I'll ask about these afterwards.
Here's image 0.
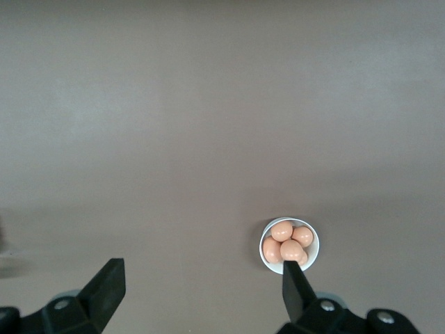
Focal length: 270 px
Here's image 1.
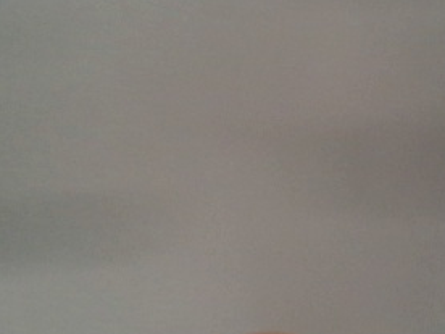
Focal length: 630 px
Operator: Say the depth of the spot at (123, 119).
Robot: approximately 0.313 m
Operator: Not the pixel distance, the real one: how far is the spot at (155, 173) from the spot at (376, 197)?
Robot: approximately 0.114 m
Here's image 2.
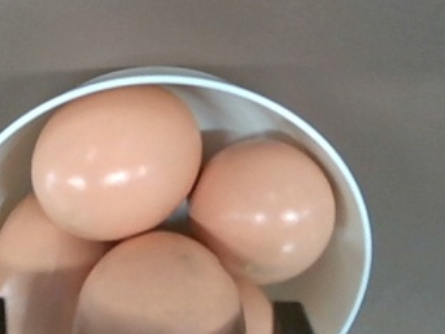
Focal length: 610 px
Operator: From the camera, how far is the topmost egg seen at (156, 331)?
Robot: approximately 0.140 m
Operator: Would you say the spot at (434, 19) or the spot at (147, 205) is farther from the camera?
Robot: the spot at (434, 19)
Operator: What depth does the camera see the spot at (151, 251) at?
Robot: approximately 0.155 m
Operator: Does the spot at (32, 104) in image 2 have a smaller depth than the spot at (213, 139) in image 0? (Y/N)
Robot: Y
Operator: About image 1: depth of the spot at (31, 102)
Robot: approximately 0.312 m
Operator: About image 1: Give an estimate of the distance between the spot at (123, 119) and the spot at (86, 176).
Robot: approximately 0.038 m
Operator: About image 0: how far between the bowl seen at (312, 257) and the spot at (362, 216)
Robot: approximately 0.144 m
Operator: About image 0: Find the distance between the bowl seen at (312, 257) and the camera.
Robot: approximately 0.536 m
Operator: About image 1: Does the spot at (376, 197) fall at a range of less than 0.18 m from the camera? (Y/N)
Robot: N
